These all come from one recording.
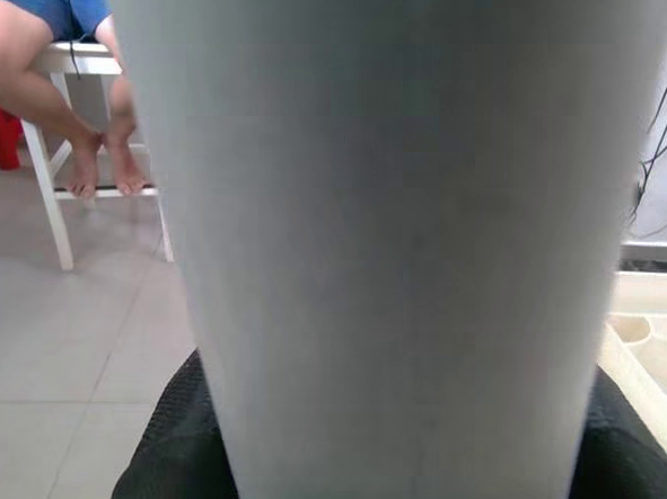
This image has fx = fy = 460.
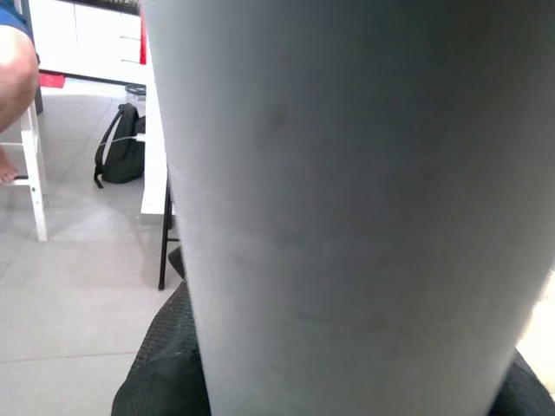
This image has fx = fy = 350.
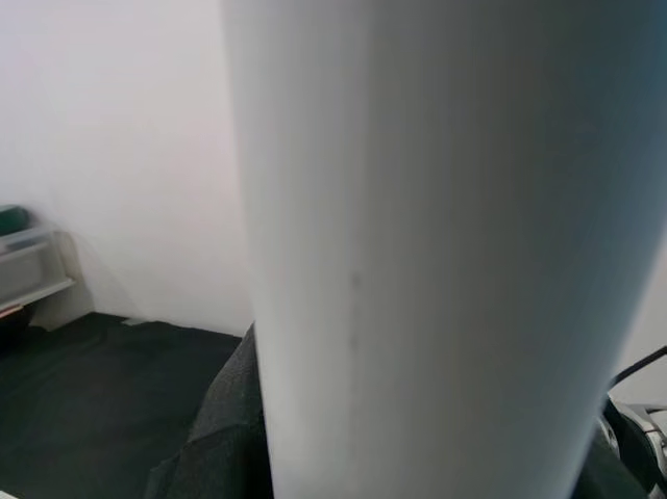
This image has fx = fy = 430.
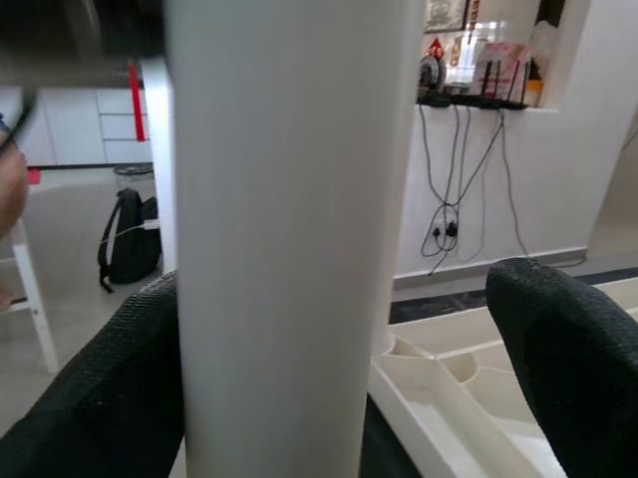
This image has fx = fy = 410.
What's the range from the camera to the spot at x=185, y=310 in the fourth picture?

Depth: 64mm.

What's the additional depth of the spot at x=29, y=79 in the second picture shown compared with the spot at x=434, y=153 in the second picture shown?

Estimated 951mm.

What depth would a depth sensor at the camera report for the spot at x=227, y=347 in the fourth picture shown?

Roughly 61mm.

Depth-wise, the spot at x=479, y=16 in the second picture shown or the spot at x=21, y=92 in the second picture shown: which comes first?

The spot at x=479, y=16 in the second picture shown.

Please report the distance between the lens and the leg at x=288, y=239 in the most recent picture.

The leg at x=288, y=239 in the most recent picture sits about 57mm away.

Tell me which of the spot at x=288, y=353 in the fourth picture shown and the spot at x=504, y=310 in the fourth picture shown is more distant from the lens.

The spot at x=504, y=310 in the fourth picture shown, it's more distant.

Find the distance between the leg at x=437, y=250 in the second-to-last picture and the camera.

The camera is 65mm from the leg at x=437, y=250 in the second-to-last picture.

